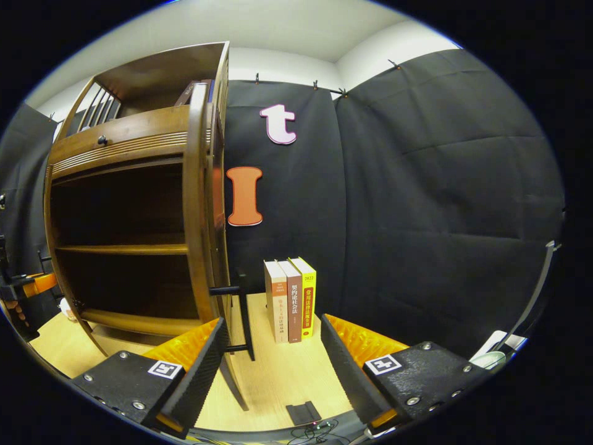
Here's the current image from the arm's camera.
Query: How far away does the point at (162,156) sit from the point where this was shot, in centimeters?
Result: around 35.0 centimeters
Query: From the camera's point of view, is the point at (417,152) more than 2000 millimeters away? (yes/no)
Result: no
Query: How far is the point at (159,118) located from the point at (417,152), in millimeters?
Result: around 979 millimeters
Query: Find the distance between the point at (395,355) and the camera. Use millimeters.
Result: around 67 millimeters
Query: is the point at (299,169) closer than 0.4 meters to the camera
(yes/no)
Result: no
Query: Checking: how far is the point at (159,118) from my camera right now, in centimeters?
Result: around 33.2 centimeters
